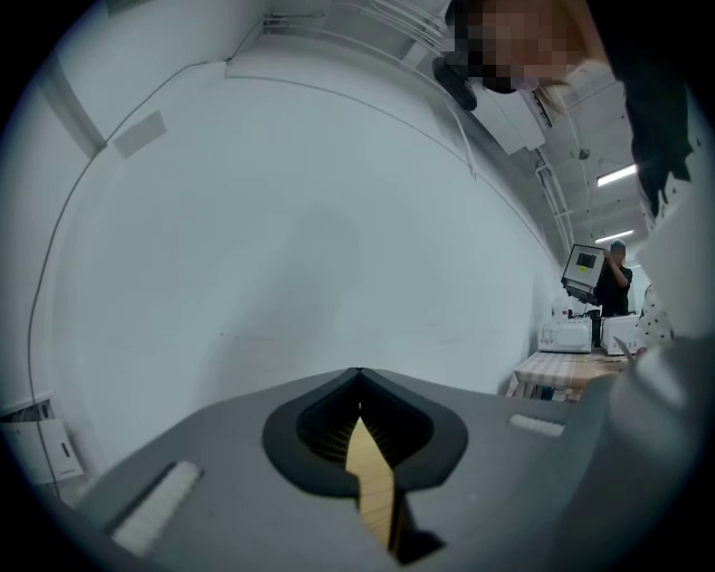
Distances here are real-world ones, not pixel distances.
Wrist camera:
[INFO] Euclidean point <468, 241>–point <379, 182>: 0.525 metres
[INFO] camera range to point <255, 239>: 0.385 metres
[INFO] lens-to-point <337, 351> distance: 0.425 metres
